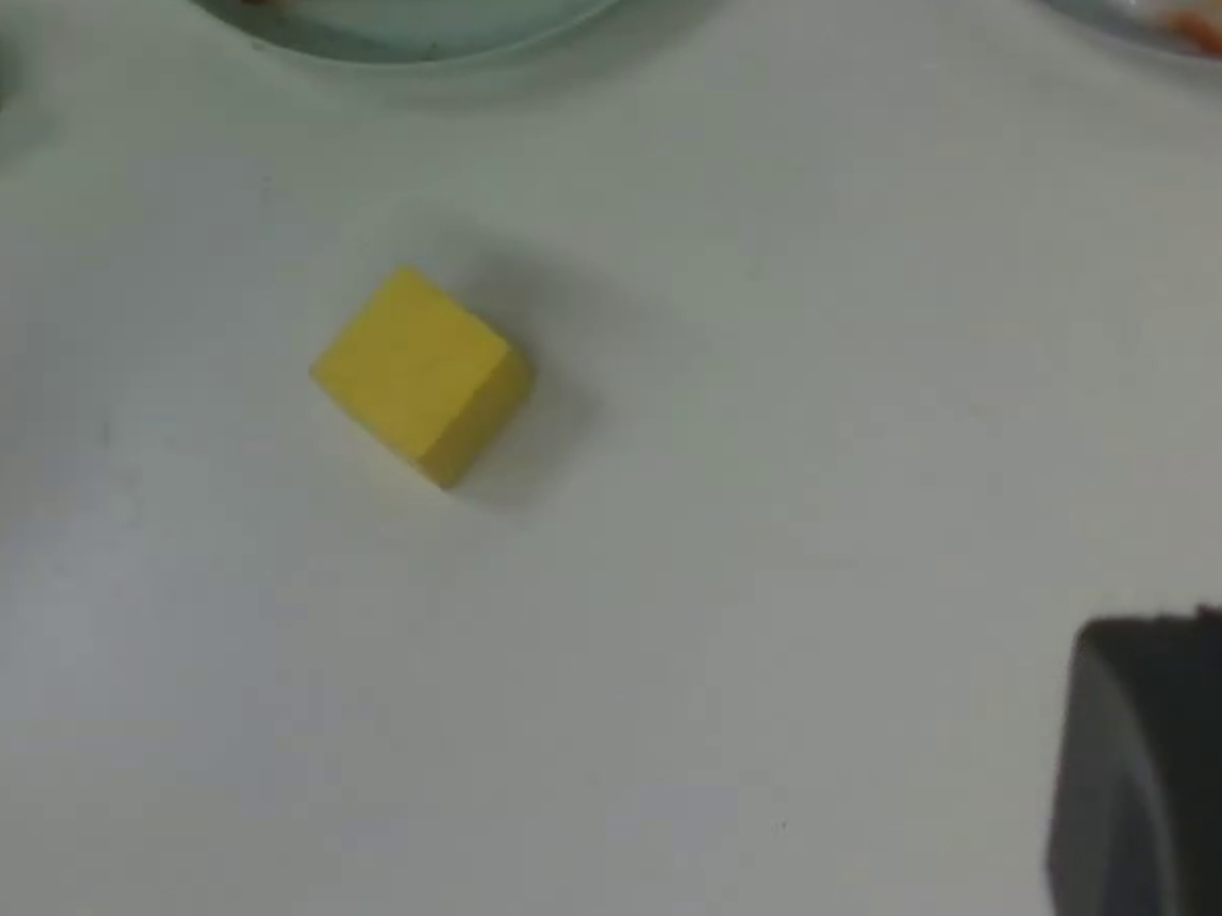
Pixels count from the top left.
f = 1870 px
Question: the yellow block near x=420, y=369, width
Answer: about 44 mm

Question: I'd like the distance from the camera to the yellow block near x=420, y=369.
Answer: about 434 mm

